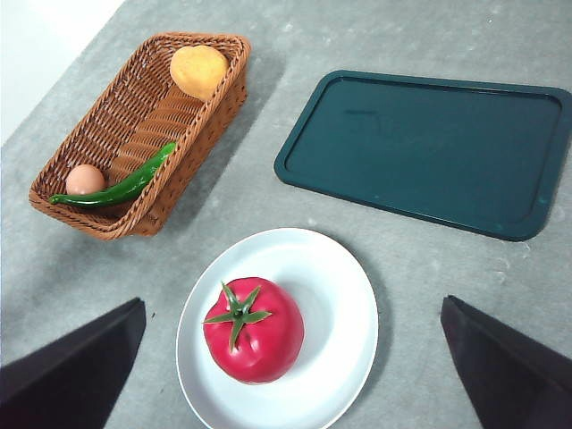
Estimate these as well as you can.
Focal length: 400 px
### Which of the point at (197,290) or the point at (368,88) is the shorter distance from the camera?
point at (197,290)

### Which is closer to the camera if you compare the small brown egg located at (85,179) and the point at (509,59)?
point at (509,59)

### i need the depth for the long green chilli pepper located at (121,189)
Answer in cm. Just the number.
45.9

### Is it the point at (265,262) or the point at (9,62) that's closer to the camera?
point at (265,262)

### What's the depth to the point at (234,155) in cm? Just the number.
48.6

### Can you tell how far the point at (260,70) is from the camera in cm? Just the number.
55.0

